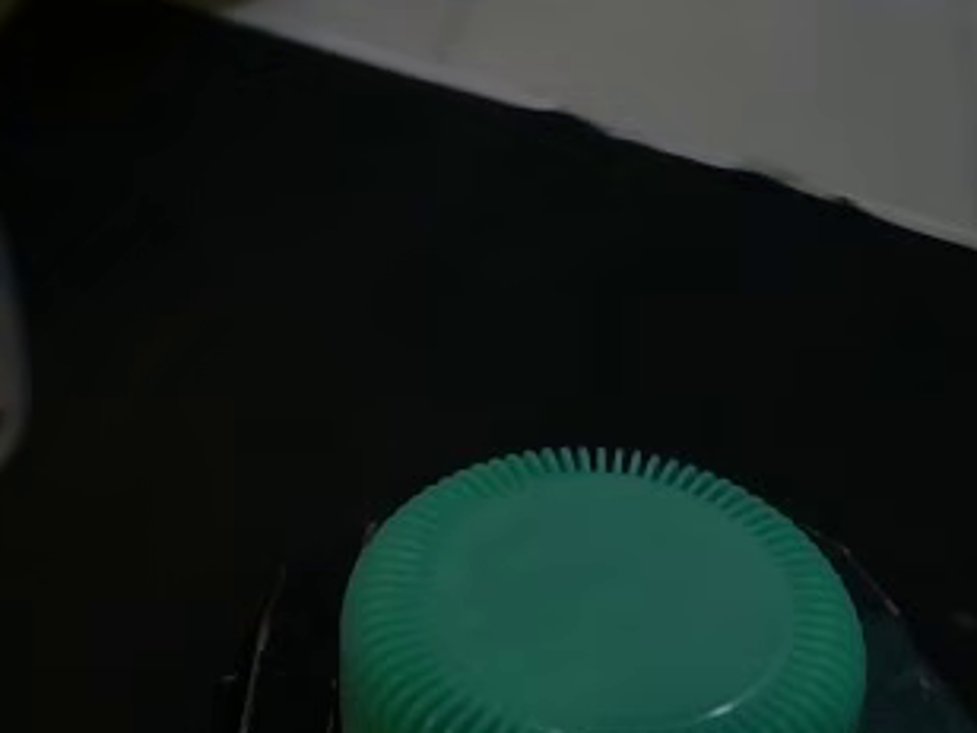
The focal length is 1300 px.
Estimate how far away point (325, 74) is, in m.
1.189
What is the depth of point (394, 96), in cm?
118.4
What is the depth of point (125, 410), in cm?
91.6
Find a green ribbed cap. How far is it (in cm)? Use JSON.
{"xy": [604, 671], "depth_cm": 6.5}
